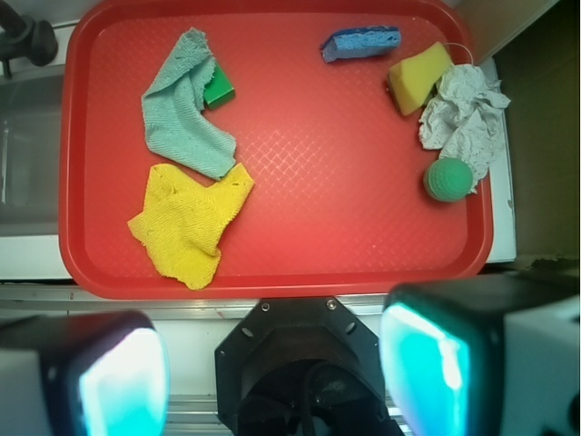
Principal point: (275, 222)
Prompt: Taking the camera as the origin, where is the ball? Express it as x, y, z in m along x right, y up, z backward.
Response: (0.154, 0.039, -0.263)

